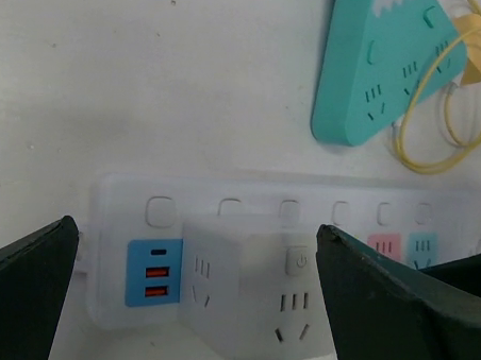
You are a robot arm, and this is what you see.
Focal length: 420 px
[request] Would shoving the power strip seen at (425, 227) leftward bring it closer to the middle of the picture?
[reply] yes
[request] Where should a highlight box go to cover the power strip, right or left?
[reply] right
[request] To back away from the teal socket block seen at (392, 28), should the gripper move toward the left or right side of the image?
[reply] left
